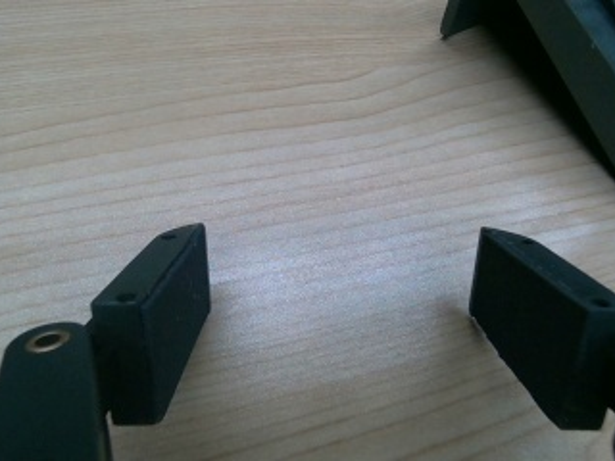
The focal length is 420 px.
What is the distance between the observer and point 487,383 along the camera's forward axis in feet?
0.344

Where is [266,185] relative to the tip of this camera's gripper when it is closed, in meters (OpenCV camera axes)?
(-0.021, -0.022, 0.017)

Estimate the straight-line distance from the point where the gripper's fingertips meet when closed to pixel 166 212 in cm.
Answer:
5.3

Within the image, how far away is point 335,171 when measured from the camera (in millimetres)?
134

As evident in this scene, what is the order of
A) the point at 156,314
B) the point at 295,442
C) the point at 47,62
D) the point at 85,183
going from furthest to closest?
the point at 47,62 > the point at 85,183 > the point at 295,442 > the point at 156,314

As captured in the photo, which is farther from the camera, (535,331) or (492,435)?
(492,435)

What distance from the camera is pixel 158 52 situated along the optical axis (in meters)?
0.156

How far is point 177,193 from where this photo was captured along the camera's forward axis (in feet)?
0.417

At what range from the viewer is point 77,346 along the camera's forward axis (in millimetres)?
60

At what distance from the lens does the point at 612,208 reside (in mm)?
132

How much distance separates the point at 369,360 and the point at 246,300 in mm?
36

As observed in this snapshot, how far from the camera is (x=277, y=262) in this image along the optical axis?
11.8cm

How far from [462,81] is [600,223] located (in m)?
0.069

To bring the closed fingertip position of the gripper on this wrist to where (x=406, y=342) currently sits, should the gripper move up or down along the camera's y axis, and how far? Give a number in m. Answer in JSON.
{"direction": "down", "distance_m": 0.022}

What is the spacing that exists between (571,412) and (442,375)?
1.54 inches

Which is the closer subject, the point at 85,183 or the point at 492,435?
the point at 492,435

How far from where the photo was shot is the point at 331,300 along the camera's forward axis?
114 millimetres

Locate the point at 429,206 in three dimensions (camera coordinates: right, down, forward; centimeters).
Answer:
(3.8, -0.7, 12.9)

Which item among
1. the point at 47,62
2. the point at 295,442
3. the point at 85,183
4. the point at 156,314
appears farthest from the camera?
the point at 47,62

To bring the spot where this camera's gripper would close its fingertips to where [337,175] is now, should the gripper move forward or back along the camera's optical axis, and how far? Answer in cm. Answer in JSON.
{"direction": "forward", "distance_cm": 2.0}

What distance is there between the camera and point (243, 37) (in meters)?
0.162

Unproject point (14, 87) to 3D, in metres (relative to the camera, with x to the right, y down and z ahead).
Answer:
(-0.103, -0.050, 0.144)

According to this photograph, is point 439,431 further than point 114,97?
No

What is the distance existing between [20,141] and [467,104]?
15.3 centimetres

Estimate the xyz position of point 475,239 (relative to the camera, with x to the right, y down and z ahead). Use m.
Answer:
(0.050, 0.003, 0.125)

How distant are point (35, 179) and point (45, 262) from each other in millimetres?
30

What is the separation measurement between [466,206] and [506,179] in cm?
1.9
